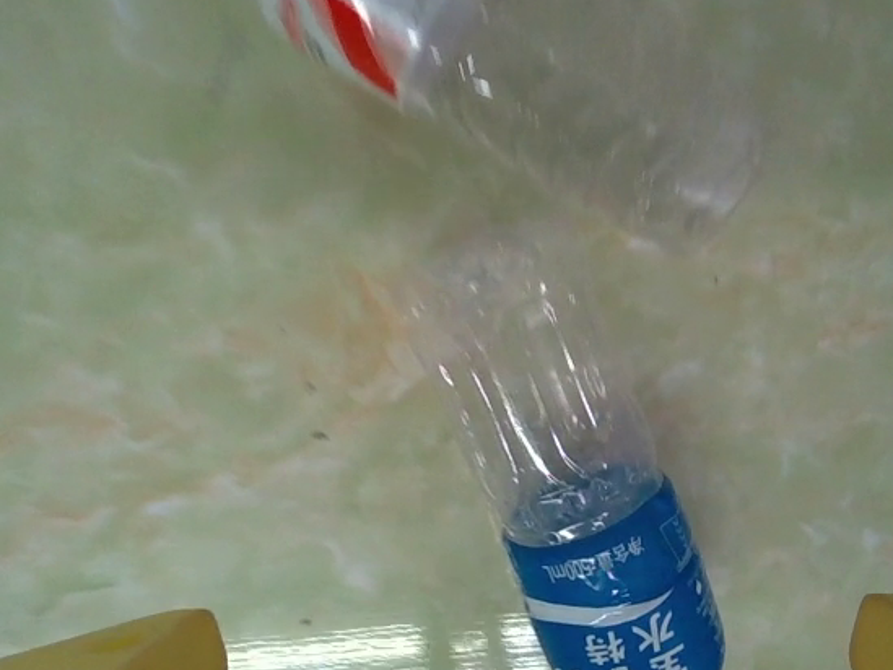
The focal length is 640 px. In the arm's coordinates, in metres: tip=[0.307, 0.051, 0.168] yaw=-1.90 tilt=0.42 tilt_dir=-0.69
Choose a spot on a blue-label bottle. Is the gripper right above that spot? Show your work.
Blue-label bottle: at (615, 600)
Spot straight below the gripper: (471, 466)
Offset right in the image ≈ 0.039 m
Offset up in the image ≈ -0.034 m
Image right, in the arm's axes = (cos(yaw), sin(yaw)) = (cos(-1.90), sin(-1.90)) = (-0.323, -0.946)
Image up, in the arm's axes = (-sin(yaw), cos(yaw)) = (0.946, -0.323)
Move = offset right · image right + offset up · image up = 0.039 · (-0.323, -0.946) + (-0.034) · (0.946, -0.323) = (-0.045, -0.026) m
Target = tip + move = (0.307, 0.051) + (-0.045, -0.026) = (0.262, 0.025) m
Length of the move = √((-0.045)² + (-0.026)²) = 0.052 m
Lined up (within 0.02 m)? 0.052 ≥ 0.02, so no
